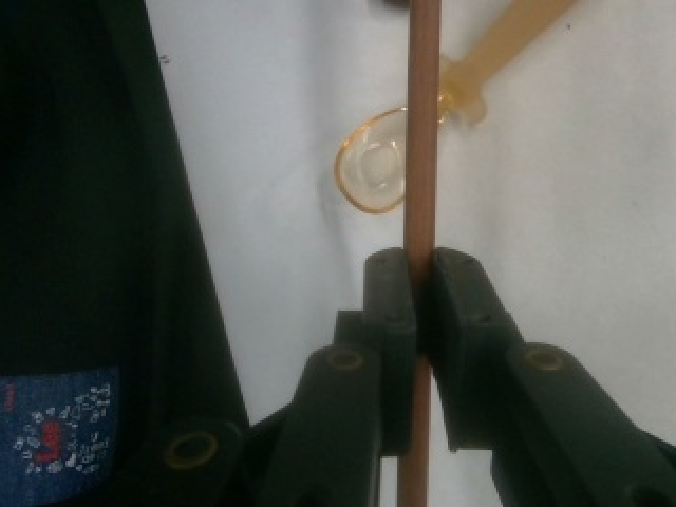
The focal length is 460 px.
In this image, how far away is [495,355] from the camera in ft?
0.21

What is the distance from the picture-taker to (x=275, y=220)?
0.16 metres

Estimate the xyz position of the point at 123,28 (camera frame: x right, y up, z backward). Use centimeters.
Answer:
(-8.4, 8.9, -18.8)

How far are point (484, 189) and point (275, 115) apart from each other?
0.252 ft

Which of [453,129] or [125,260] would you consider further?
[125,260]

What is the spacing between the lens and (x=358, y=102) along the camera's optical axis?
0.517 feet

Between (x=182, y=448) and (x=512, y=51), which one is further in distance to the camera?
(x=512, y=51)

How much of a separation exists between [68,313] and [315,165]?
11.7 centimetres

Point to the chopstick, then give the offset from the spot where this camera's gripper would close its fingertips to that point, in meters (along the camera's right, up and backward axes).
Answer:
(419, 127), offset (-0.003, 0.031, 0.023)

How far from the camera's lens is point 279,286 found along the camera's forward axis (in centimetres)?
16.0

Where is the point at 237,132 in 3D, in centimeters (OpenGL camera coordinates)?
(-3.3, 4.1, -15.7)

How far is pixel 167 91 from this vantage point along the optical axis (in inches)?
6.15

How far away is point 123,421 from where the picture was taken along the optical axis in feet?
0.67

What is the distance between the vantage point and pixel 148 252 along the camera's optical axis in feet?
0.65

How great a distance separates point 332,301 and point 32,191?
0.12 metres

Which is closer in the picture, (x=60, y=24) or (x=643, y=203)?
(x=643, y=203)

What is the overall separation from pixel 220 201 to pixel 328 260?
41 mm

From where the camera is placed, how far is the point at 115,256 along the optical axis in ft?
0.64
